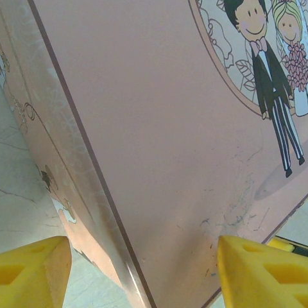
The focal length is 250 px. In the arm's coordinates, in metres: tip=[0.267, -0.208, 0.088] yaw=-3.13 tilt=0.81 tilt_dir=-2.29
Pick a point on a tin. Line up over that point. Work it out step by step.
Tin: pixel (164, 128)
Where the gripper would land: (142, 250)
Error right in the image ≈ -0.002 m
Error up in the image ≈ 0.043 m
Image right, in the arm's axes = (cos(yaw), sin(yaw)) = (cos(-3.13), sin(-3.13)) = (-1.000, -0.012)
Image up, in the arm's axes = (-sin(yaw), cos(yaw)) = (0.012, -1.000)
Move = error right * image right + error up * image up = -0.002 * (-1.000, -0.012) + 0.043 * (0.012, -1.000) = (0.003, -0.043) m
New position = tip + move = (0.267, -0.208) + (0.003, -0.043) = (0.270, -0.251) m
Distance to move = sqrt(0.003^2 + (-0.043)^2) = 0.043 m
Lined up before moving (within 0.02 m)? 0.043 >= 0.02, so no
